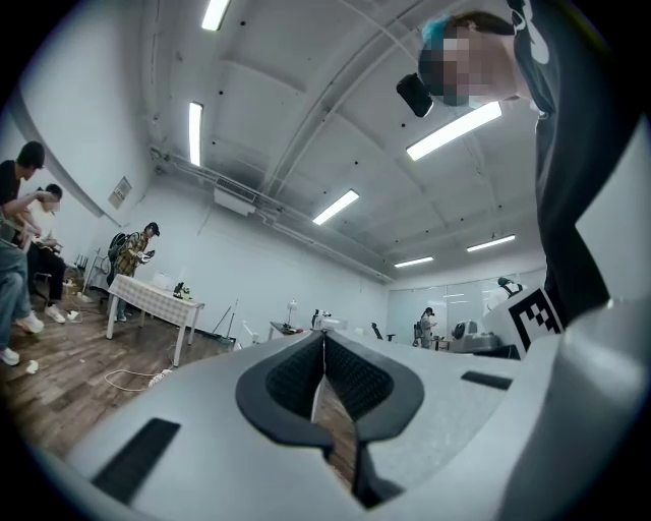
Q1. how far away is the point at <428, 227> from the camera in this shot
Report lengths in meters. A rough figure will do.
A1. 4.0

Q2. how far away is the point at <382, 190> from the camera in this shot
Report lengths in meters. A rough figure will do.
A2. 3.2

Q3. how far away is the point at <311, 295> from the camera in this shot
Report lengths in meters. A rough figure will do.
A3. 4.2

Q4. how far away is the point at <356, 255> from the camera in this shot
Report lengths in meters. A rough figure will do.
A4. 5.4

